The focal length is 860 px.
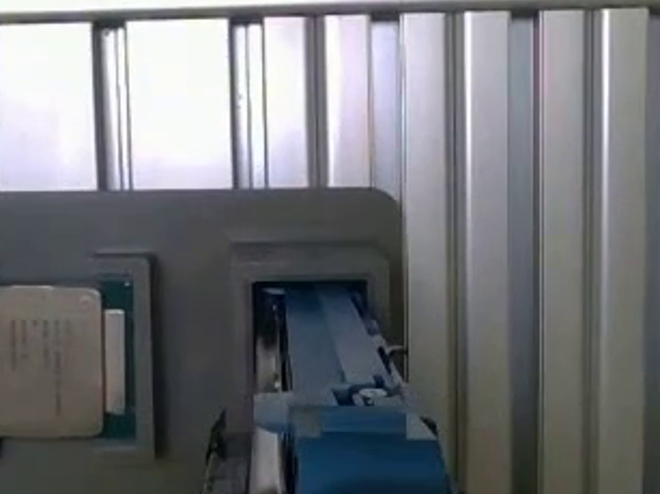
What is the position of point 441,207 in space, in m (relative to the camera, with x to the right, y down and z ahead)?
(0.032, -0.012, 0.252)

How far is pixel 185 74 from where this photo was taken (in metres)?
0.24

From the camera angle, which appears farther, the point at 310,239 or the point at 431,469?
the point at 310,239

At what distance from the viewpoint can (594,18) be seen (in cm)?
25.1

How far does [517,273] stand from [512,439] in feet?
0.16

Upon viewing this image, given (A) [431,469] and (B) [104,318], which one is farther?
(B) [104,318]

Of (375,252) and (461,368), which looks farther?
(461,368)

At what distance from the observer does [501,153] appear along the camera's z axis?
0.25 metres

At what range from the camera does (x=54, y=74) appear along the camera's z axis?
237 mm

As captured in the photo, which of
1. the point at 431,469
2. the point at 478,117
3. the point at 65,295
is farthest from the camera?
the point at 478,117

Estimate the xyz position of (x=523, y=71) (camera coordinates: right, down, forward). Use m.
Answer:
(0.056, -0.051, 0.251)

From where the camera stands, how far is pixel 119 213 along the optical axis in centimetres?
23.5

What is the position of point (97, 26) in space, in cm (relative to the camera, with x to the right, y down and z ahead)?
(-6.7, -6.3, 23.8)

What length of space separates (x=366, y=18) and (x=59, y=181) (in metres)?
0.10

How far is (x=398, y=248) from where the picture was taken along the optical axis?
0.801ft

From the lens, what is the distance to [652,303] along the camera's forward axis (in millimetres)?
261

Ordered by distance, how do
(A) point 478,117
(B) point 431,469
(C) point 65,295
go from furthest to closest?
(A) point 478,117, (C) point 65,295, (B) point 431,469

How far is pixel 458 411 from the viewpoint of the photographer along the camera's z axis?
0.26 meters

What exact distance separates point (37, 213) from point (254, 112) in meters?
0.07

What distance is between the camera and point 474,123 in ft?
0.82

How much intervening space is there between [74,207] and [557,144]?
0.460 ft

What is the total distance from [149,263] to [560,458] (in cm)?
13.5

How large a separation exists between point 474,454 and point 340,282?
78 mm
